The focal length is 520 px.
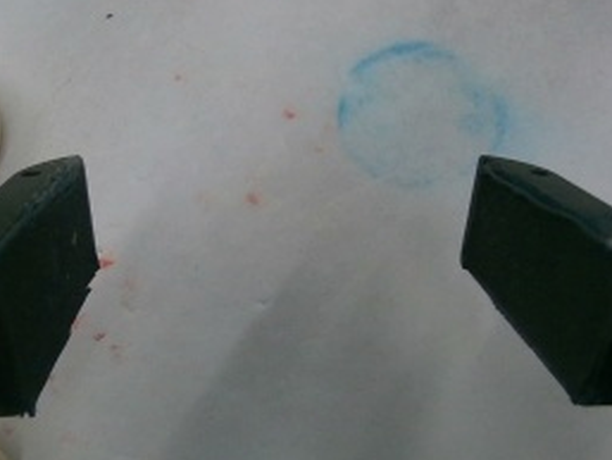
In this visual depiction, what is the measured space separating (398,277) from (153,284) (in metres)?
0.065

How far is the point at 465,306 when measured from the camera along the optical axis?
0.422 ft

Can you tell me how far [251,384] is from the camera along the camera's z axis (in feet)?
0.415

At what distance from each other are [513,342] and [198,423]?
76mm

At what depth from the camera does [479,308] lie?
128 millimetres

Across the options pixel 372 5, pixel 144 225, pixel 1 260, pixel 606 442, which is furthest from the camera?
pixel 372 5

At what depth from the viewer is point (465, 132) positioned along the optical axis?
0.146m

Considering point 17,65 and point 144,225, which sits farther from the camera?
point 17,65

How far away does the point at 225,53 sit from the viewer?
6.62 inches

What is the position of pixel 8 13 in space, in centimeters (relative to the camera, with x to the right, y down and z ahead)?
(-11.7, -8.5, 19.0)

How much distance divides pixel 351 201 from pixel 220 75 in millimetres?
62

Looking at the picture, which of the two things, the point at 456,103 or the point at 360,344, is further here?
the point at 456,103

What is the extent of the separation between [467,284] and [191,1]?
0.436ft

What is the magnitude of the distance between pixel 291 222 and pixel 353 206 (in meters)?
0.017

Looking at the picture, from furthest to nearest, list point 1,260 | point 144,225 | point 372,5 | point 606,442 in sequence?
point 372,5 → point 144,225 → point 606,442 → point 1,260

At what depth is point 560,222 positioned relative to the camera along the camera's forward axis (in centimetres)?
8.1

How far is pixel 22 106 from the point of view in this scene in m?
0.171

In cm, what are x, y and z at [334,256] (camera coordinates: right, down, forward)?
(0.7, 0.7, 13.7)

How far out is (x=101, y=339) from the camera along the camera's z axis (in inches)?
5.32

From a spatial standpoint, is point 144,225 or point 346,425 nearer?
point 346,425

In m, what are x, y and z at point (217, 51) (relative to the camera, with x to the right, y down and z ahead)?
(-0.029, -0.059, 0.169)

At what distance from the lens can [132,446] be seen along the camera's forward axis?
124 millimetres

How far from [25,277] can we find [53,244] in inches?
0.44
